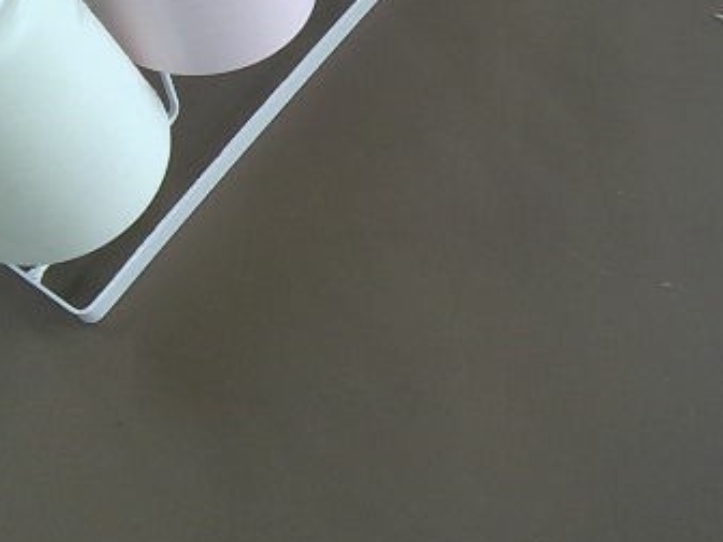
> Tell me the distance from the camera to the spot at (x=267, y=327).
Somewhere near 388 millimetres.
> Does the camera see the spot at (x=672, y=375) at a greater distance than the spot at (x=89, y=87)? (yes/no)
yes
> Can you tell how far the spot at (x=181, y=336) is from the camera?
Around 388 millimetres.
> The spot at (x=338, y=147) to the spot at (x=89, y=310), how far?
Roughly 114 millimetres in a straight line.
